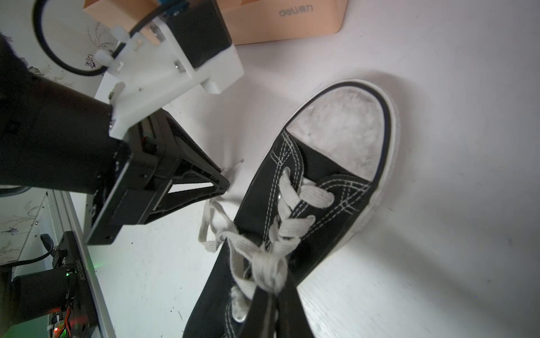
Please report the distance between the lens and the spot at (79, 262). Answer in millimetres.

approx. 333 millimetres

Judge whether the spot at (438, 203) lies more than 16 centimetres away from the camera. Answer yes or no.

no

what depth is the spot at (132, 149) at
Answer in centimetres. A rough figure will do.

approx. 11 centimetres

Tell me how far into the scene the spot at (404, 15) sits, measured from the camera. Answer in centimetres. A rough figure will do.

approx. 14 centimetres

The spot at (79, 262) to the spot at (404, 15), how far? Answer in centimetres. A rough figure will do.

approx. 55 centimetres

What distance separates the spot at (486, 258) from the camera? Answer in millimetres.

approx. 106 millimetres

